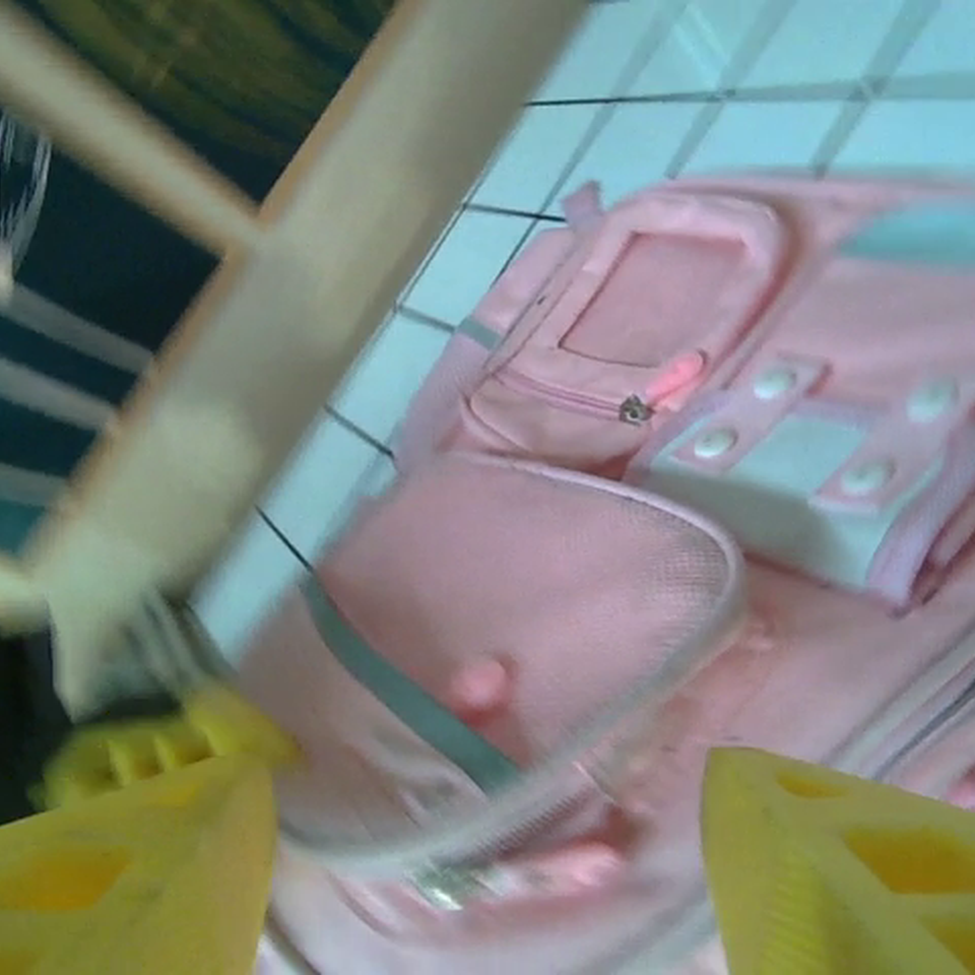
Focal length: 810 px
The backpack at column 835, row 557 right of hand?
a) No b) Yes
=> b
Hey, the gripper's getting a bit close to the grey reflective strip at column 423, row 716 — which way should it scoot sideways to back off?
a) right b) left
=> a
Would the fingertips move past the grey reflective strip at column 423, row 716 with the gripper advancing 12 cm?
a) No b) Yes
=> b
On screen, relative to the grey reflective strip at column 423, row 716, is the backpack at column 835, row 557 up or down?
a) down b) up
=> b
